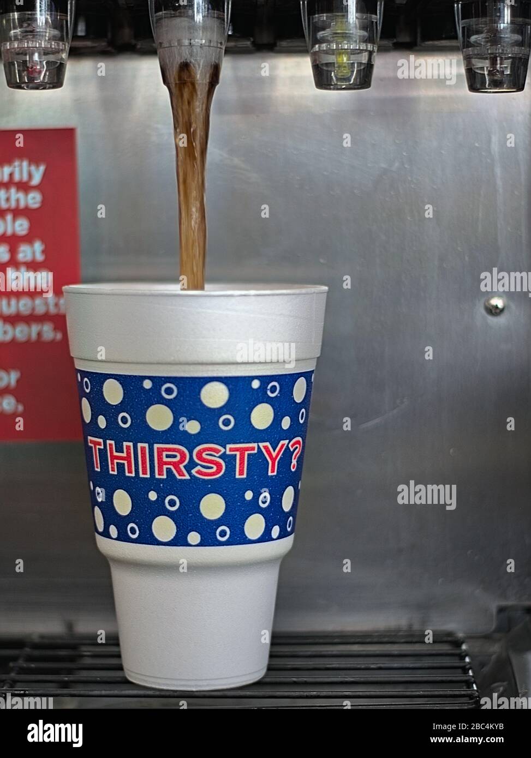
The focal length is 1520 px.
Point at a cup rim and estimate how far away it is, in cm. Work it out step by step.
Pixel: (197, 293)
Endpoints: (63, 289), (327, 289)
Apparent size = 327 - 63 = 264 px
Real size ≈ 11.8 cm
Distance = focal length × real size / apparent size = 1520 × 11.8 / 264 = 67.9 cm
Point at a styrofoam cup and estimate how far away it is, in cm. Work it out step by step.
Pixel: (195, 462)
Endpoints: (195, 293), (195, 687)
Apparent size = 687 - 293 = 394 px
Real size ≈ 17.4 cm
Distance = focal length × real size / apparent size = 1520 × 17.4 / 394 = 67.1 cm
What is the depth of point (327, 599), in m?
0.782
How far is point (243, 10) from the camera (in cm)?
71.9
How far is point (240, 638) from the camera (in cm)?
68.5
